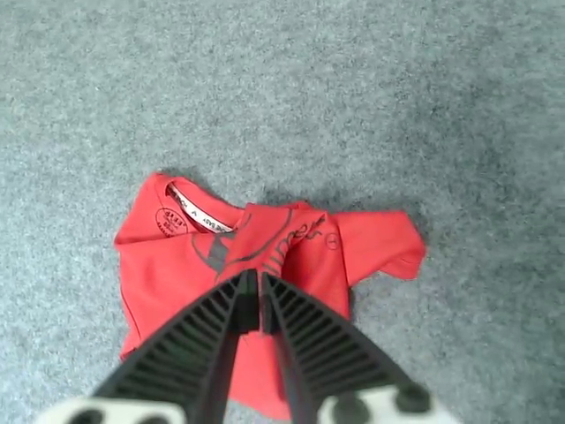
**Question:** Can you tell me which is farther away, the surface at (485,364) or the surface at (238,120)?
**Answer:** the surface at (238,120)

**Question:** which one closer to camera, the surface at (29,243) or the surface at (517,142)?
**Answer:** the surface at (517,142)

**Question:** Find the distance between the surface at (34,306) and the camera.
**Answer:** 37.3 centimeters

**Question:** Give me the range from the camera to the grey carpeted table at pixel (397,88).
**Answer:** 30.7 centimeters

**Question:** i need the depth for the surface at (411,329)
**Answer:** 28.5 centimeters

